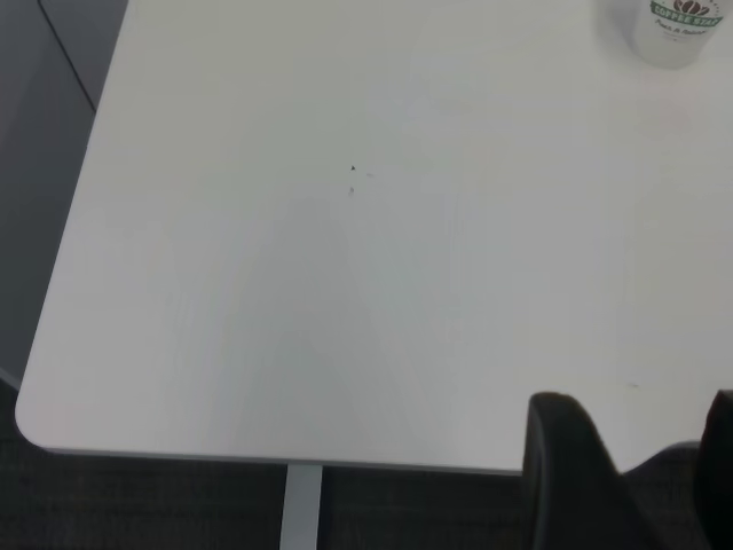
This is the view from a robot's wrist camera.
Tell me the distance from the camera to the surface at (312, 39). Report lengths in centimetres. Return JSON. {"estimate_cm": 63.0}
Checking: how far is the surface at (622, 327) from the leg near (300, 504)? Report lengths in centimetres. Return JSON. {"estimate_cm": 88.3}
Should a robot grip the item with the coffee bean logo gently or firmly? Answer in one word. Gently
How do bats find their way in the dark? Many bats use echolocation, making high-pitched sounds and listening for the echoes.
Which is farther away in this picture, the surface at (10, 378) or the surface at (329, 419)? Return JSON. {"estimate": "surface at (10, 378)"}
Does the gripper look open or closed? The gripper looks open, with a gap between its two dark fingers.
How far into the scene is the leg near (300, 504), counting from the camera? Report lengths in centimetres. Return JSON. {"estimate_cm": 124.9}
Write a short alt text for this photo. Paper cup on a mostly bare white table
